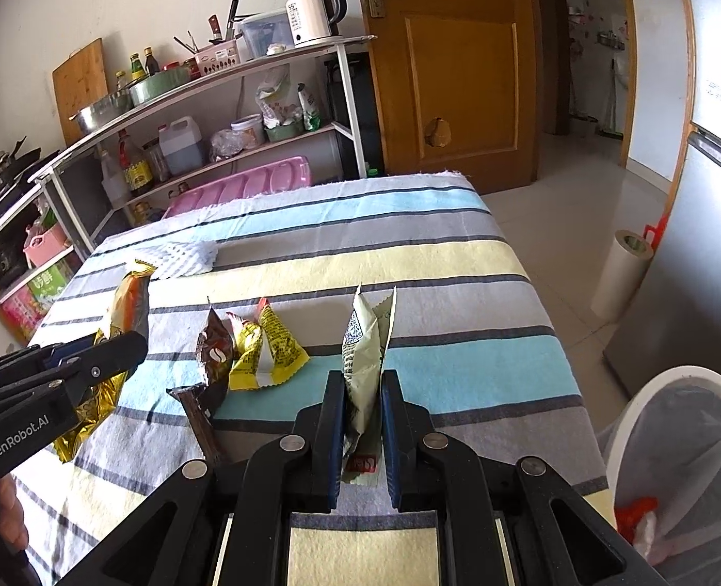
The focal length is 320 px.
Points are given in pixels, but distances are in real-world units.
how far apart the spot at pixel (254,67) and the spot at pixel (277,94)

20.3 centimetres

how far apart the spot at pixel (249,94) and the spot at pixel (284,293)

123.5 centimetres

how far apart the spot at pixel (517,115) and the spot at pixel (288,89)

96.6 centimetres

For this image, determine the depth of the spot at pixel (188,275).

28.1 centimetres

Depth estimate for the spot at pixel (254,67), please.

74.8 centimetres

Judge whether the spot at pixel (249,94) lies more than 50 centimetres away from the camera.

Yes

